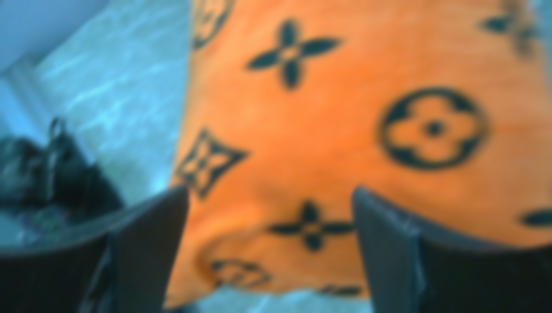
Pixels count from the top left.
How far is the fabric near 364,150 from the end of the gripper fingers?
2.8 inches
